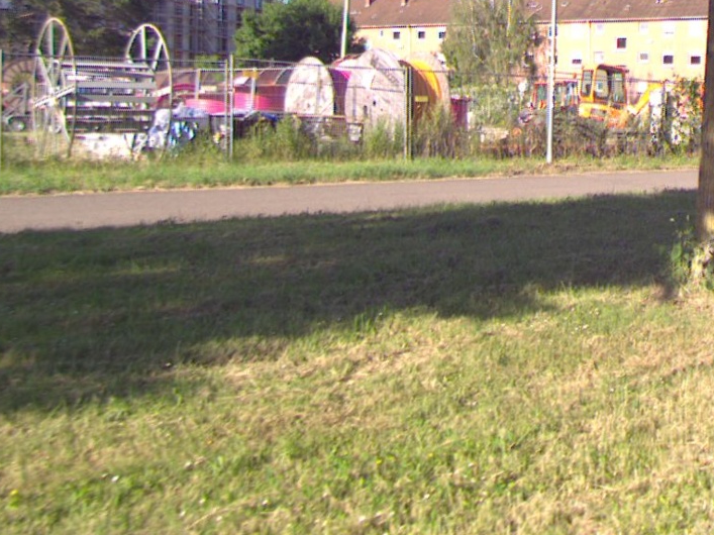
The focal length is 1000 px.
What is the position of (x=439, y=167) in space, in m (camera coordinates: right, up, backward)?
(1.45, 1.68, -17.62)

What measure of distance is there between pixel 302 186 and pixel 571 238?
6145 millimetres

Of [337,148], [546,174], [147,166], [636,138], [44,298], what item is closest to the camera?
[44,298]

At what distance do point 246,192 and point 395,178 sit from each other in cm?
295

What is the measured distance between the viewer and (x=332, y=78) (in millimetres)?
23552

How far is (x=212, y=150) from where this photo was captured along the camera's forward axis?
17419 mm

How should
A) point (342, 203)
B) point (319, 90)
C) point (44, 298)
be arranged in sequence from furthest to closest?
point (319, 90) → point (342, 203) → point (44, 298)

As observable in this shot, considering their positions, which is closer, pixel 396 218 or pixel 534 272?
pixel 534 272

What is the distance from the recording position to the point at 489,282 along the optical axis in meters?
8.09

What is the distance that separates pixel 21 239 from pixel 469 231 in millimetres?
4106

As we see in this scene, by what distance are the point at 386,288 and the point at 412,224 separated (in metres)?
2.69

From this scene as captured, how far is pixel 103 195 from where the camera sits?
13969 mm

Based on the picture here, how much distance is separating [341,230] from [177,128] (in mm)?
9954

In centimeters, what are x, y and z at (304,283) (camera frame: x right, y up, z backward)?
(-38, -11, -815)

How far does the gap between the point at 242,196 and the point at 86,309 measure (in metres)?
6.68

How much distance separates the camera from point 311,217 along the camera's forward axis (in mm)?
10993

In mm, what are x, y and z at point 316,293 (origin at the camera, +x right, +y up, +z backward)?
(-276, -178, -7859)

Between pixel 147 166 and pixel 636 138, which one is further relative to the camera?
pixel 636 138

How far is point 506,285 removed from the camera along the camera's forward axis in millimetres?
8081

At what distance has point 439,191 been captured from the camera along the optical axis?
1463 cm

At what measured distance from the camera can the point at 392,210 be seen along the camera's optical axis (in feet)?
37.7

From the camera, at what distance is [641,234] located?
10042mm

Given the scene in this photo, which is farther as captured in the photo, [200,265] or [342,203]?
[342,203]
